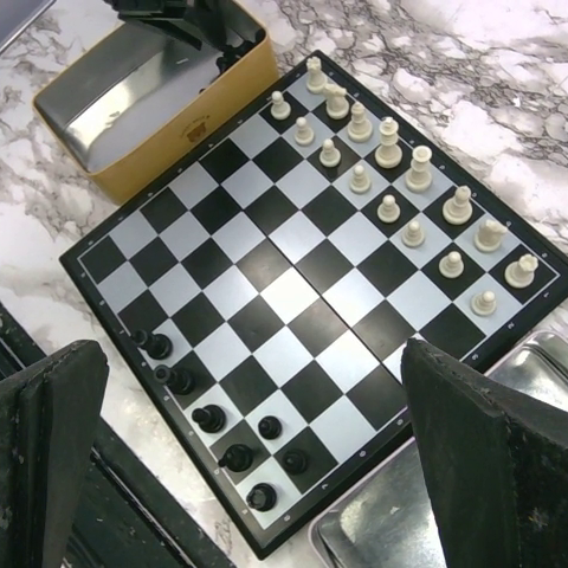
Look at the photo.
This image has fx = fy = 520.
the board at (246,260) camera depth:
38.8 cm
L/R of the board w.r.t. gripper:
left
the silver tray at (375,529) horizontal side vs hand:
right
camera depth of the silver tray at (375,529):
32.4 cm
the black pawn at (208,417) lateral offset from the gripper axis:
3.5 cm left
